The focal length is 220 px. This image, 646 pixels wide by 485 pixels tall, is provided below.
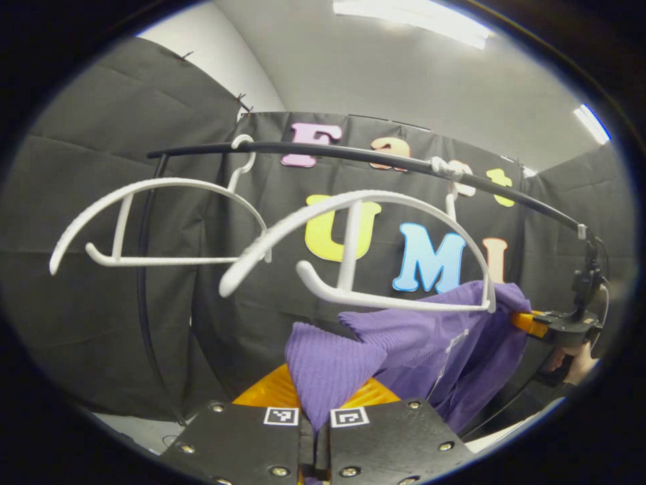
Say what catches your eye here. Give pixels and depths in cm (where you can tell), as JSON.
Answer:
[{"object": "purple garment", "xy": [418, 350]}, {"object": "black rail", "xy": [350, 156], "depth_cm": 24.3}]

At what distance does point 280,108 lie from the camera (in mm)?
1954

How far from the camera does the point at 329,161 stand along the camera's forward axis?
3.346ft

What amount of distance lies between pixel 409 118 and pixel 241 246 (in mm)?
2443

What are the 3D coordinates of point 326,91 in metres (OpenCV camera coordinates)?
(0.070, -1.842, 1.781)

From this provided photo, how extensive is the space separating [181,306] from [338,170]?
1.02 meters

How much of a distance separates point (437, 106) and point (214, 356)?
2.96 metres

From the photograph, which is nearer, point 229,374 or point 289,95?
point 229,374

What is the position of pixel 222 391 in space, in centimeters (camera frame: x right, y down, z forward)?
(-47.8, 82.6, 72.1)

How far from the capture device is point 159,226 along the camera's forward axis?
0.68 m

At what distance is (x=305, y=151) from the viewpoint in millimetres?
251

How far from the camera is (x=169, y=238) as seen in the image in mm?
724

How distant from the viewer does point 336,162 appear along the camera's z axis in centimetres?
101.8

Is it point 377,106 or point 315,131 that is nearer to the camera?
point 315,131

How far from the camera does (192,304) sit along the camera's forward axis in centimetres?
77.3

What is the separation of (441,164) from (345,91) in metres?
2.28

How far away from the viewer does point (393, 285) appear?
832 millimetres

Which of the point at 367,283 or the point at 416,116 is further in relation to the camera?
the point at 416,116
